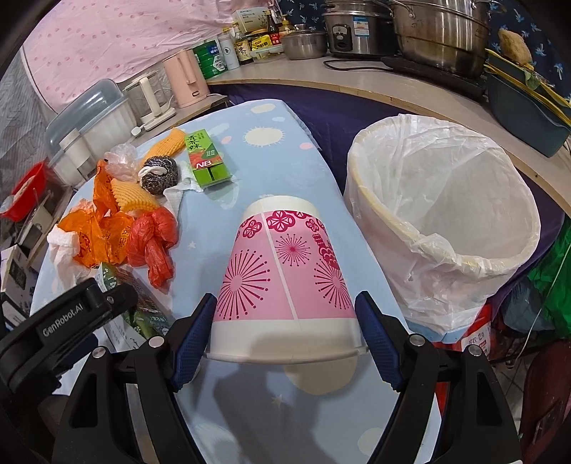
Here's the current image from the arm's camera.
- farther of the pink kettle at (x=185, y=78) and the steel scourer at (x=157, y=178): The pink kettle
- the pink paper cup at (x=285, y=271) z-depth: 9.5 centimetres
- depth gap the counter at (x=357, y=82) vs pixel (x=446, y=155): 10.3 centimetres
- the white liner at (x=446, y=214) z distance from camera: 30.0 centimetres
- farther target (pixel (x=171, y=236), pixel (x=349, y=391)): Pixel (x=171, y=236)
- pixel (x=127, y=140) vs pixel (x=327, y=424) farther: Pixel (x=127, y=140)
